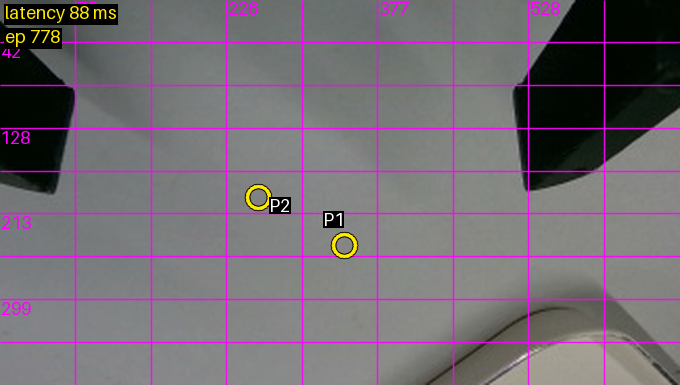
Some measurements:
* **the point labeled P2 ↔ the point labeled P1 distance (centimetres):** 3.1
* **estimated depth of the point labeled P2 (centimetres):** 12.9
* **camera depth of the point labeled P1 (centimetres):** 14.2
